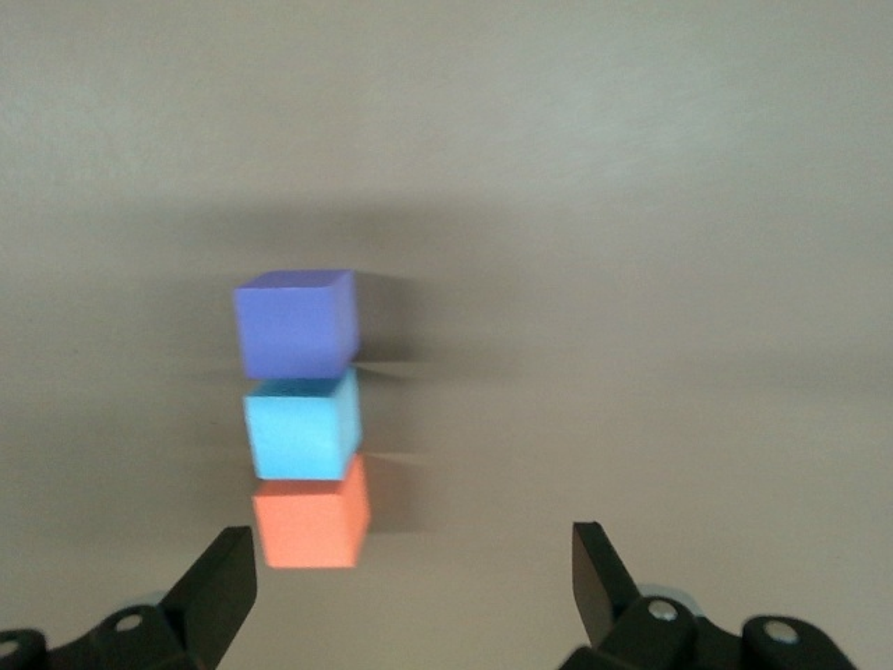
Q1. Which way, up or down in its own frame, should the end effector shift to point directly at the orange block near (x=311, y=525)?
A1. down

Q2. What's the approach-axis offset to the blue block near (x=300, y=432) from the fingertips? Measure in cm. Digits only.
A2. 19.2

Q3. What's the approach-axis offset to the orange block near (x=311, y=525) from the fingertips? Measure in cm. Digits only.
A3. 21.2

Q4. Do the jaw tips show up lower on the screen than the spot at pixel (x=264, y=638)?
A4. no

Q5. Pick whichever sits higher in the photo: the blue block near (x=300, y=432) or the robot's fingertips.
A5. the blue block near (x=300, y=432)

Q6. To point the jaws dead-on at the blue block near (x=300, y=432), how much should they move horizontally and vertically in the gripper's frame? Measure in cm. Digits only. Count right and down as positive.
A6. (-8.6, 2.5)

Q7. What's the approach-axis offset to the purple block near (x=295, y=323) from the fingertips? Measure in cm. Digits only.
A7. 18.1

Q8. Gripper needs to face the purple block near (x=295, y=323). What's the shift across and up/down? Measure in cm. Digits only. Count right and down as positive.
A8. (-8.4, -4.8)

